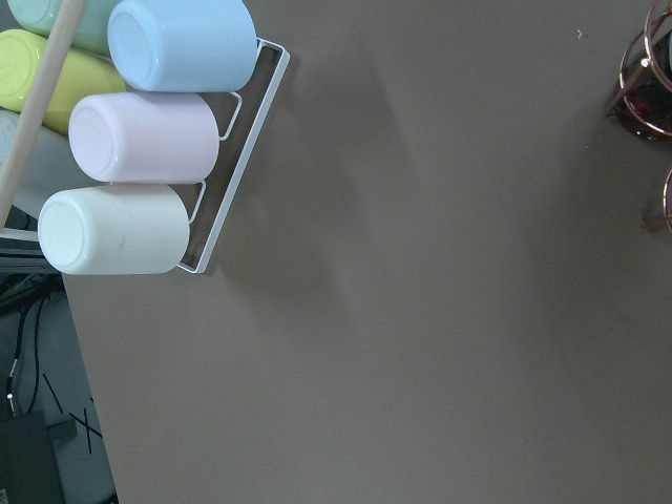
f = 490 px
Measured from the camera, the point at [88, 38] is 37.5 centimetres away.
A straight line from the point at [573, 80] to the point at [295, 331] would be 31.0 centimetres long.
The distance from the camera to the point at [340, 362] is 43.0 centimetres.
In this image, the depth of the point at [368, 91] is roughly 43.2 centimetres.
